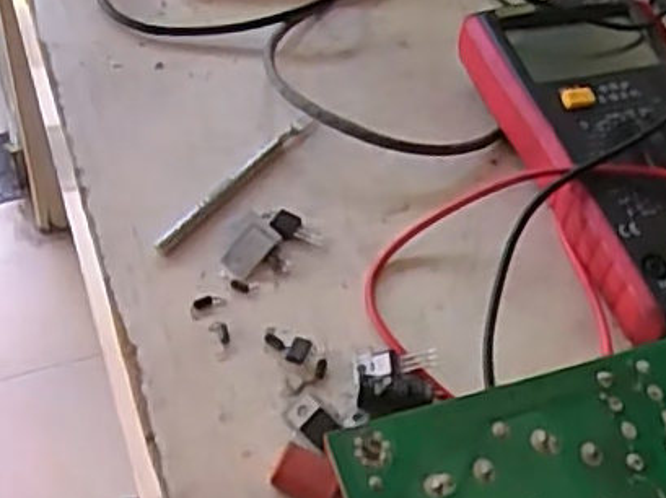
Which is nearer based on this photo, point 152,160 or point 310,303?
point 310,303

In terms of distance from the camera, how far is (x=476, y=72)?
1.309 feet

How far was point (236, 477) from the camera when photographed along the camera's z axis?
29.4 cm

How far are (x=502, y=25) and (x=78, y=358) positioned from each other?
35.26 inches

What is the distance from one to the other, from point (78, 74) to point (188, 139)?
0.058 m

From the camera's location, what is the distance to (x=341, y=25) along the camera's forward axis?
430 mm

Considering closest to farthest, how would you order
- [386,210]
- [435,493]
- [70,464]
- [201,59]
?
[435,493] < [386,210] < [201,59] < [70,464]

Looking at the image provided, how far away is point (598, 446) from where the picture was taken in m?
0.181

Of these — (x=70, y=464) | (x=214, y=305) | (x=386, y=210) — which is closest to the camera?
(x=214, y=305)

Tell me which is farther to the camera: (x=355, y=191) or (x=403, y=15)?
(x=403, y=15)

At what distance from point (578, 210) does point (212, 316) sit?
13.6 cm

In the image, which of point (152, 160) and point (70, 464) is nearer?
point (152, 160)

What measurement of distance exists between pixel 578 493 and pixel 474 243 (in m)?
0.184

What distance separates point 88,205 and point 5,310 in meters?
0.911

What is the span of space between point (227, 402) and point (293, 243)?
68mm

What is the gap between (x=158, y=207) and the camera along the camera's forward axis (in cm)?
35.3

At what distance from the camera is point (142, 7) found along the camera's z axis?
1.395ft

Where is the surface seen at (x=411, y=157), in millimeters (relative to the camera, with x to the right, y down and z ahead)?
(31, -37, 376)

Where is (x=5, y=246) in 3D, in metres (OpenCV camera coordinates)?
(-0.421, -0.005, 1.236)

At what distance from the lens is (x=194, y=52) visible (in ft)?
1.349

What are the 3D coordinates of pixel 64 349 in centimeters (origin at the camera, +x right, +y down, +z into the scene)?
(-32.5, 11.9, 117.5)

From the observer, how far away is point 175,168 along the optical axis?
369mm

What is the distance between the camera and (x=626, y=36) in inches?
15.45
